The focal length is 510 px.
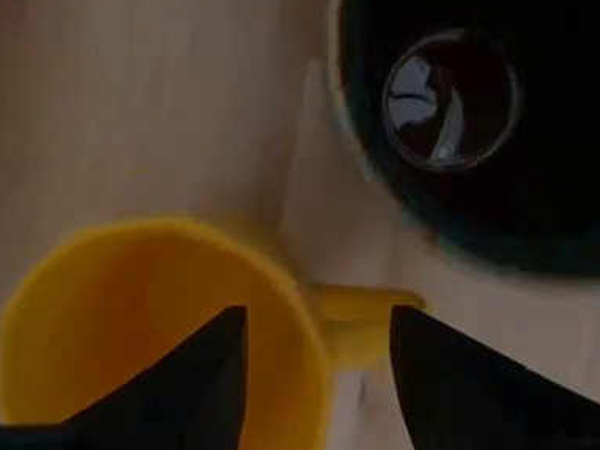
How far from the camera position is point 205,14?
20.9 cm

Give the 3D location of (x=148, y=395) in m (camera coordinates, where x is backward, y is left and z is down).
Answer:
(-0.065, 0.020, 0.022)

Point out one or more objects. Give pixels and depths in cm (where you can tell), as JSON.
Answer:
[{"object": "dark brown mug", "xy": [559, 98], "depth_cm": 17.7}, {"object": "orange mug", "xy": [156, 357]}]

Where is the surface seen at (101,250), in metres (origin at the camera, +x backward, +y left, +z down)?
(-0.135, 0.054, 0.007)

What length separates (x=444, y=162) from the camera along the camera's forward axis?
210mm

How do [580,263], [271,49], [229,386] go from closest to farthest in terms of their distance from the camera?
[229,386] → [580,263] → [271,49]

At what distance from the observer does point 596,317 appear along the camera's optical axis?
0.22 m

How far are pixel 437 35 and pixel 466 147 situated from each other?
1.78 inches

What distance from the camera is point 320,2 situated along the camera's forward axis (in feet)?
0.68

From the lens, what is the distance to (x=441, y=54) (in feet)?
0.67

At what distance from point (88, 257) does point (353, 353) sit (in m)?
0.08

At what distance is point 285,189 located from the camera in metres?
0.22

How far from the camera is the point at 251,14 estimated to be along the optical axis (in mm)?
209

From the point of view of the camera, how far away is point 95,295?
156 mm

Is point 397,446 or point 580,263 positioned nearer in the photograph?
point 580,263

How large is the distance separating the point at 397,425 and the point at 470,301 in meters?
0.07

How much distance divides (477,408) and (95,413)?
1.97 inches

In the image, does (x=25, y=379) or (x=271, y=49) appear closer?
(x=25, y=379)
